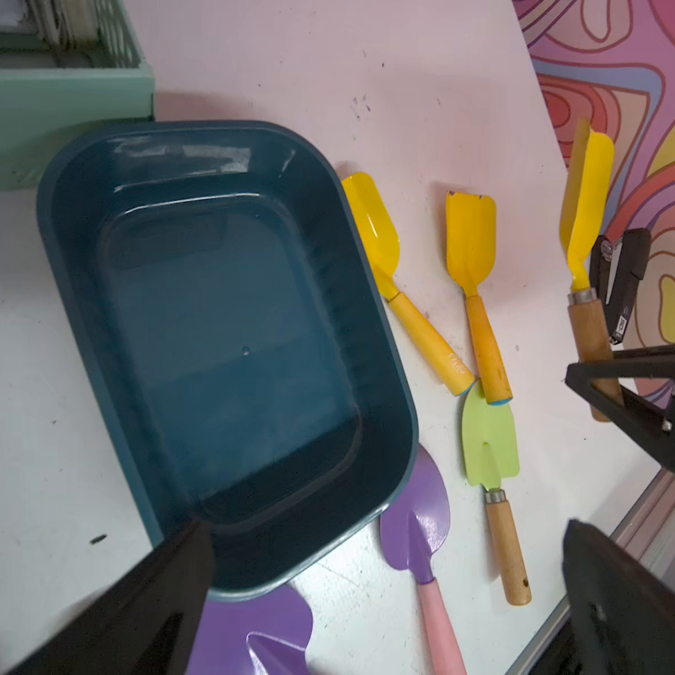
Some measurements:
- If a box is put right beside the wooden handle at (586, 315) on its right-hand side in the picture, is it horizontally closer to the shovel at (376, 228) than the wooden handle is? Format: JSON
- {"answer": "no"}
- Which way should the camera pan to push the wooden handle out of the frame as quickly as possible: left or right? Format: JSON
- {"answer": "left"}
